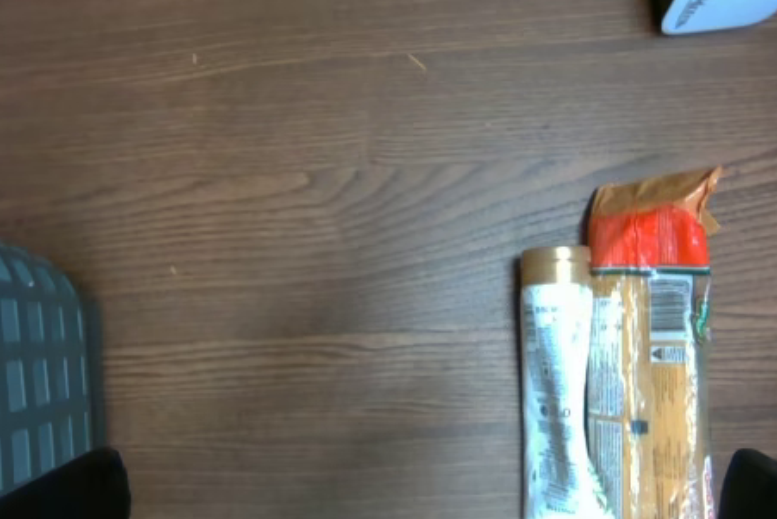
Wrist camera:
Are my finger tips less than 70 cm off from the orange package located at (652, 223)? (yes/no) Yes.
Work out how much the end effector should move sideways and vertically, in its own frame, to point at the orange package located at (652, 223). Right by 15.6 cm; down by 5.5 cm.
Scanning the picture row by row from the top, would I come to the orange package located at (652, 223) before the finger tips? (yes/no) Yes.
